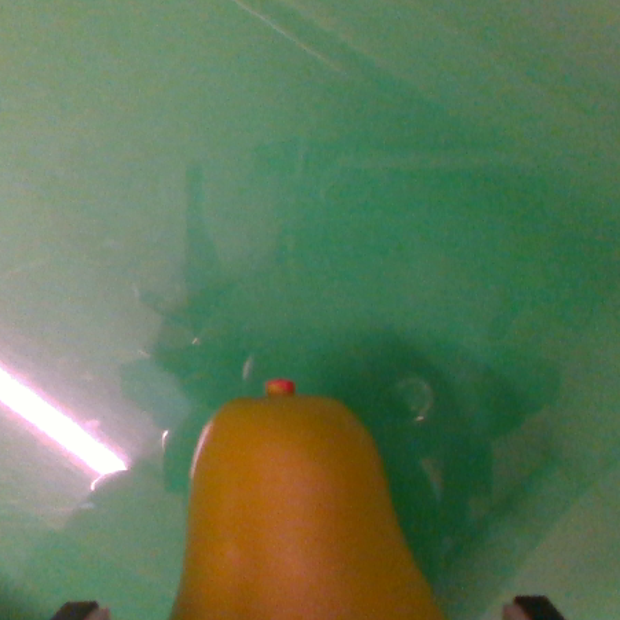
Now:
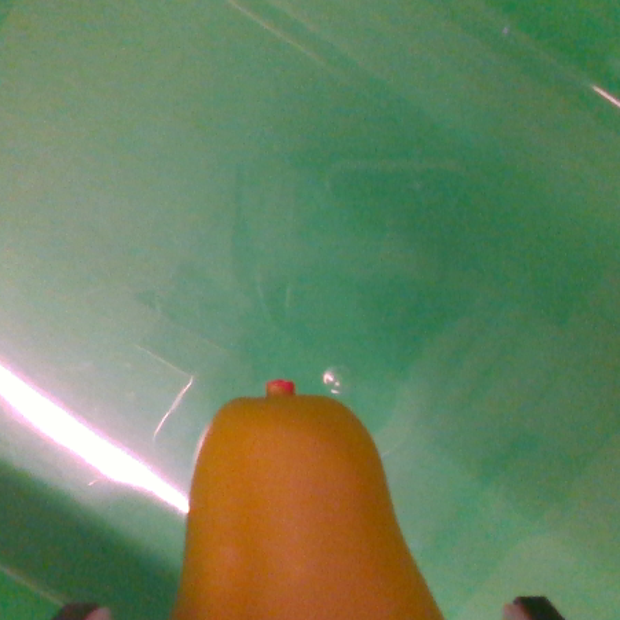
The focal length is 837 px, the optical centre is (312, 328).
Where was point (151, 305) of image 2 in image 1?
[125, 284]
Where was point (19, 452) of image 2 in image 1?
out of view
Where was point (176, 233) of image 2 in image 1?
[163, 170]
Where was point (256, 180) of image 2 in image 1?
[288, 86]
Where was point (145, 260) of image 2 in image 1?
[114, 213]
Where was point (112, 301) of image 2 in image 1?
[63, 278]
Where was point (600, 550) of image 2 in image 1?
out of view
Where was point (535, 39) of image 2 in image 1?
out of view
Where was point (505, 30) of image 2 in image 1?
out of view
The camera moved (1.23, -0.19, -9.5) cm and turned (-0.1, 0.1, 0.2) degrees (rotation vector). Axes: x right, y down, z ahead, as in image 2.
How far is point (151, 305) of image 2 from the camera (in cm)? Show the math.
In image 1: (125, 284)
Lens distortion: small
With the camera's turn undone = (125, 284) rotated by (0.1, -0.1, -0.2) degrees = (123, 283)
Shift in x = 123 − 151 = -28 px
Pixels from centre = 123 − 312 = -189 px
Depth = (focal length × move right − pixels from centre × move ahead) ÷ shift = (837 × 1.23 − (-189) × (-9.5)) ÷ (-28) = (1029.51 − 1795.5) ÷ (-28) = -765.99 ÷ (-28) = 27.4 cm
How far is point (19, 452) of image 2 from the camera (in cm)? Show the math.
In image 1: out of view, so can't triangulate
Depth ≈ 27.8 cm
